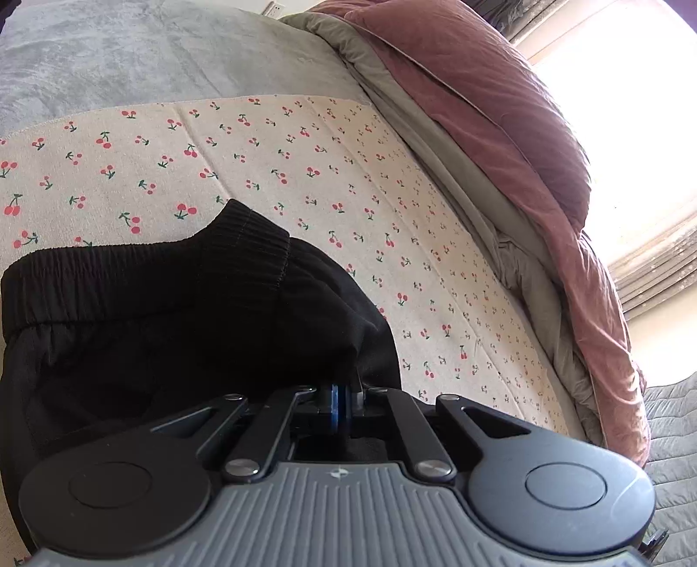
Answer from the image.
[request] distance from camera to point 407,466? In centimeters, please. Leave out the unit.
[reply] 6.2
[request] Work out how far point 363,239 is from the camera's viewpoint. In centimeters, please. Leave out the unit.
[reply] 31.3
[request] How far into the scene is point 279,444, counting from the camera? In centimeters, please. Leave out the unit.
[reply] 7.2
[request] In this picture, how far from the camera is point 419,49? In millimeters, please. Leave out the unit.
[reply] 470
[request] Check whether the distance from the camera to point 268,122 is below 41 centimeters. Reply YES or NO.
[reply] YES
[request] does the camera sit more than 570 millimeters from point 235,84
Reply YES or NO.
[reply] NO
